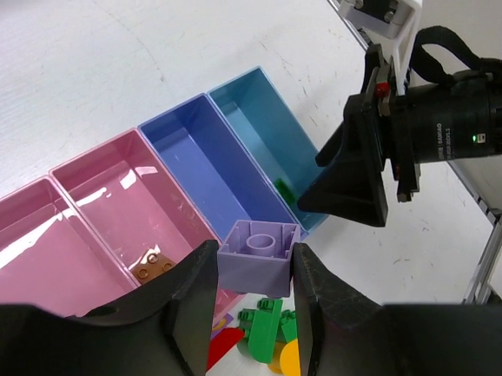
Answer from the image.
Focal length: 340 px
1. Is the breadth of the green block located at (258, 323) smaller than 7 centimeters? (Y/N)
Y
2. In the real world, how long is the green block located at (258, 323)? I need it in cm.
5.8
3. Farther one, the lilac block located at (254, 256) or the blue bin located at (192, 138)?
blue bin
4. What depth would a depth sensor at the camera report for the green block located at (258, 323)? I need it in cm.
33.6
